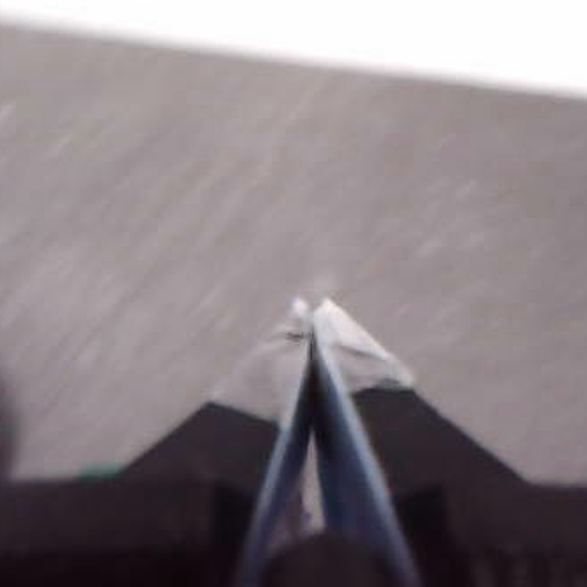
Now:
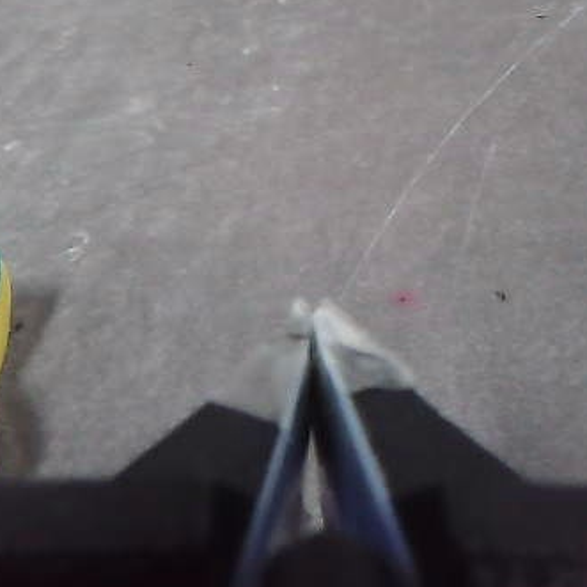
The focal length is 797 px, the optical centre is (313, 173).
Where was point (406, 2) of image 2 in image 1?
[585, 238]
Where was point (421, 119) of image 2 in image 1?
out of view
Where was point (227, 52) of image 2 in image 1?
[412, 244]
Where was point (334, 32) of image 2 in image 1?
[513, 254]
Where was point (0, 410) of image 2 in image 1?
out of view
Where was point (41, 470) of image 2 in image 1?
out of view
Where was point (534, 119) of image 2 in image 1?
out of view
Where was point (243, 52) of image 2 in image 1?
[427, 250]
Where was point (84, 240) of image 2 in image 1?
hidden
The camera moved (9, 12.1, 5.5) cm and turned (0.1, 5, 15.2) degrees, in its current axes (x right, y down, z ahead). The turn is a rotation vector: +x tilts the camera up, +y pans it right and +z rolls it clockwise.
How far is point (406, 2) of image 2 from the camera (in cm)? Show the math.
Match in image 1: (585, 238)
Lens distortion: small
With the camera's turn undone = (585, 238) rotated by (-0.1, -5, -15.2) degrees = (518, 175)
Disparity in y = 175 − 2 = 173 px
Pixels from centre = 175 − 173 = 2 px
Depth = (focal length × move down − pixels from centre × move ahead) / disparity = (797 × 12.1 − 2 × 5.5) / 173 = (9643.7 − 11) / 173 = 9632.7 / 173 = 55.7 cm
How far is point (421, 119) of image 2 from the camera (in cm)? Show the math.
Match in image 1: out of view, so can't triangulate
Depth ≈ 41.9 cm
